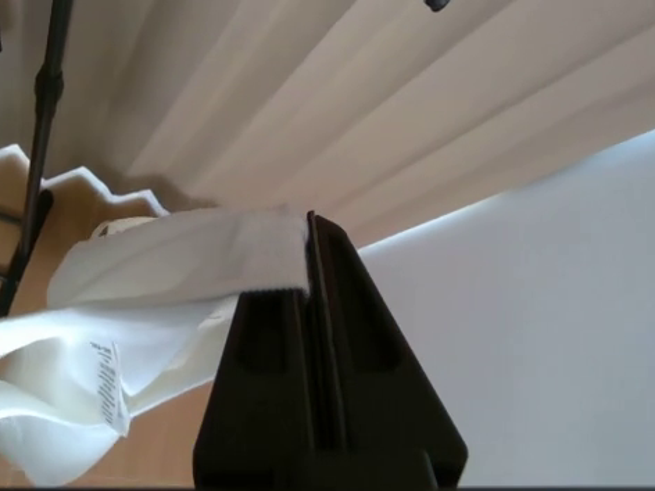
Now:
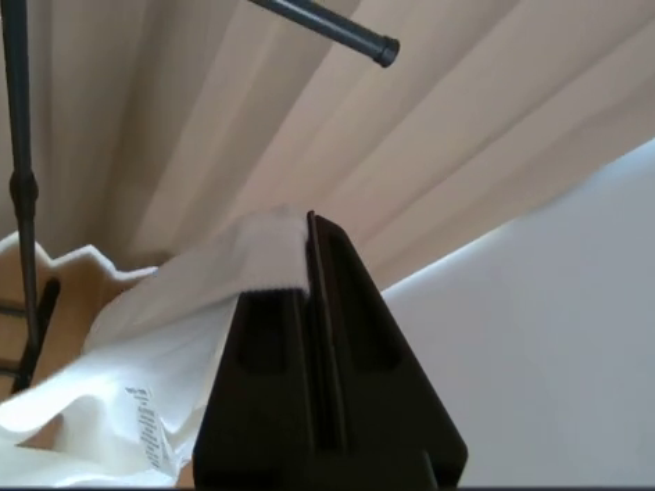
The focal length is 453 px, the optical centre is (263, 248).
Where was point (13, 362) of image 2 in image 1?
[1, 266]
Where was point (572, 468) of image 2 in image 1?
[515, 419]
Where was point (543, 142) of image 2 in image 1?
[547, 120]
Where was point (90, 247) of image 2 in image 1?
[84, 169]
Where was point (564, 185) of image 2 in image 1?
[556, 165]
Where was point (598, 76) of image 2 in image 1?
[613, 63]
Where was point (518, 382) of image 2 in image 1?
[480, 341]
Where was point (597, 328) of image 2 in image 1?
[561, 300]
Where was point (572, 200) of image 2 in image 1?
[561, 181]
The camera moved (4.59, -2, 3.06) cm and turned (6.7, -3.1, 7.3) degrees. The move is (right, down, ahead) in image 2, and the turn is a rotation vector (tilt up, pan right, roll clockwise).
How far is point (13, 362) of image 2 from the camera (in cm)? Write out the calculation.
Same point in image 1: (1, 266)
Lens distortion: small
With the camera's turn undone = (1, 266) rotated by (-6.7, 3.1, -7.3) degrees = (37, 349)
Shift in x = 37 − 13 = 24 px
Pixels from centre = 37 − 263 = -226 px
Depth = (focal length × move right − pixels from centre × move ahead) ÷ shift = (453 × 4.59 − (-226) × 3.06) ÷ 24 = (2079.27 − (-691.56)) ÷ 24 = 2770.83 ÷ 24 = 115.5 cm
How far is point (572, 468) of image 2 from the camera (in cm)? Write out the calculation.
Same point in image 1: (515, 419)
Lens distortion: too large to triangulate
Depth ≈ 79.0 cm
